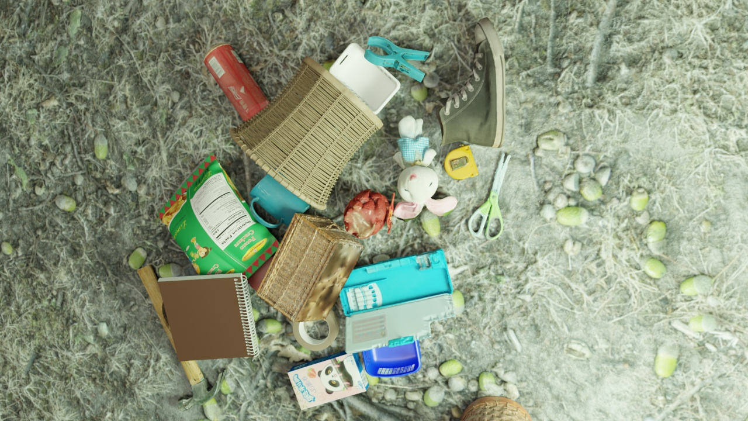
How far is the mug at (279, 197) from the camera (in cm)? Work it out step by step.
Edges: (251, 189), (291, 219)
Physical size ≈ 10.1 cm
Apparent size = sqrt((291 - 251)^2 + (219 - 189)^2) = 50 px
Focal length ≈ 540 px
Depth = focal length * physical size / apparent size = 540 * 10.1 / 50 = 109.1 cm
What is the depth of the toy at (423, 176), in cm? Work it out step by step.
Edges: (410, 115), (410, 219)
Physical size ≈ 19.8 cm
Apparent size = 219 - 115 = 104 px
Depth = focal length * physical size / apparent size = 540 * 19.8 / 104 = 102.8 cm
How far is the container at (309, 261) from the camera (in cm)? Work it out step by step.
Edges: (335, 223), (286, 317)
Physical size ≈ 20.9 cm
Apparent size = sqrt((335 - 286)^2 + (317 - 223)^2) = 106 px
Depth = focal length * physical size / apparent size = 540 * 20.9 / 106 = 106.5 cm
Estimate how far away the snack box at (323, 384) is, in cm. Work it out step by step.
Edges: (293, 390), (363, 369)
Physical size ≈ 15.3 cm
Apparent size = sqrt((363 - 293)^2 + (390 - 369)^2) = 73 px
Depth = focal length * physical size / apparent size = 540 * 15.3 / 73 = 113.2 cm
